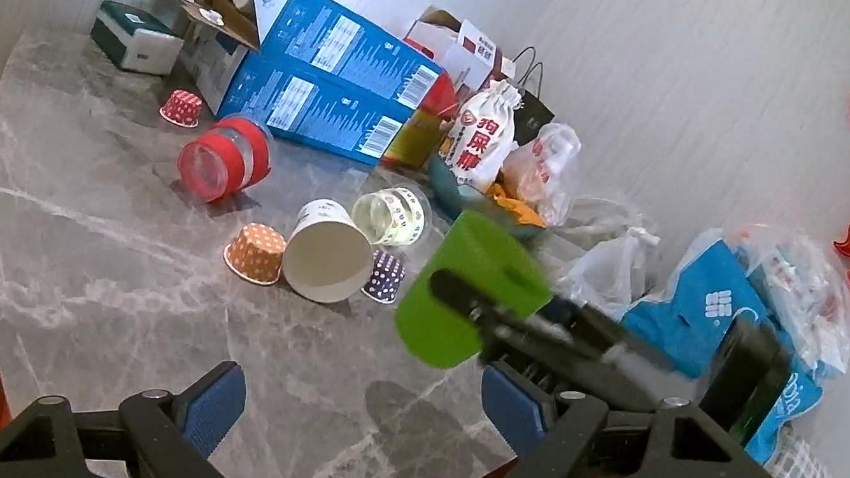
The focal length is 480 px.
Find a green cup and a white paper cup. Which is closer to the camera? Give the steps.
Green cup: pixel (477, 247), depth ~ 24.6 cm
White paper cup: pixel (328, 256), depth ~ 36.6 cm
Compare the depths: 24.6 < 36.6
Closer to the camera: green cup
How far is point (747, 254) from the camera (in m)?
0.655
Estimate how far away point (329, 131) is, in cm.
68.5
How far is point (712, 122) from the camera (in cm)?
84.3
